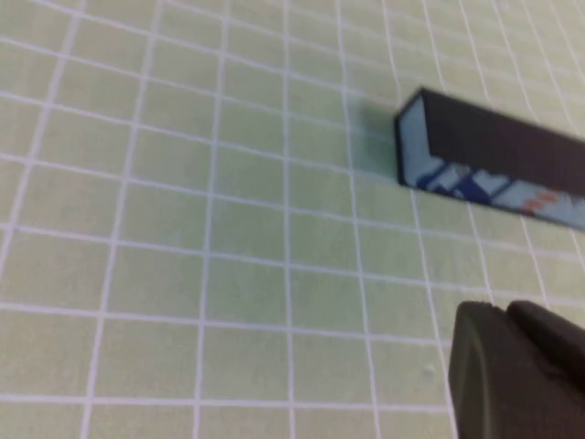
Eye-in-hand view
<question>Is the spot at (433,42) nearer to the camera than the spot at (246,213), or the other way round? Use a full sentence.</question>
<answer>Depth-wise, of the spot at (246,213) and the spot at (433,42), the nearer is the spot at (246,213).</answer>
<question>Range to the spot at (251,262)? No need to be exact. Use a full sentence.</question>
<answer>The range from the camera to the spot at (251,262) is 315 mm.</answer>
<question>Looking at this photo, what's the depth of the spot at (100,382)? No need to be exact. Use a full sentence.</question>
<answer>Along the camera's viewing axis, the spot at (100,382) is 256 mm out.</answer>
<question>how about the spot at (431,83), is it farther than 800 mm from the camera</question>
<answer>no</answer>
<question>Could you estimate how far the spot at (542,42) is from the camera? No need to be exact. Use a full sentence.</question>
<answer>The camera is separated from the spot at (542,42) by 567 mm.</answer>
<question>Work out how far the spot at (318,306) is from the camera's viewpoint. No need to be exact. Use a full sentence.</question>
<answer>The range from the camera to the spot at (318,306) is 316 mm.</answer>
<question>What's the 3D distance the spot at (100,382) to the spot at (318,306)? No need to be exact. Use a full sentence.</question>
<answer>The vector from the spot at (100,382) to the spot at (318,306) has a length of 123 mm.</answer>
